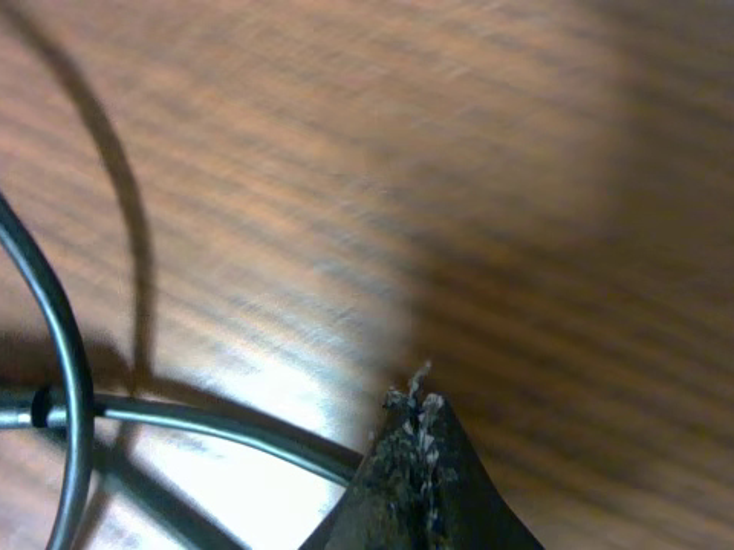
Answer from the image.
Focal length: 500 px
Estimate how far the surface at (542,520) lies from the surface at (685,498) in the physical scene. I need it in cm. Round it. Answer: Approx. 3 cm
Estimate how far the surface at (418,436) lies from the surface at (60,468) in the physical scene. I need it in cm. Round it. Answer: Approx. 8 cm
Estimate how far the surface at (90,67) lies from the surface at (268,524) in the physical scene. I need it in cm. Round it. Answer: Approx. 10 cm
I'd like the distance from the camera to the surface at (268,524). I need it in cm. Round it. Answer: Approx. 10 cm
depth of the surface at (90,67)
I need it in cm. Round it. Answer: Approx. 11 cm
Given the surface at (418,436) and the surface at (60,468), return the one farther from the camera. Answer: The surface at (60,468)
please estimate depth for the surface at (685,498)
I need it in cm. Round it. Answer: Approx. 9 cm
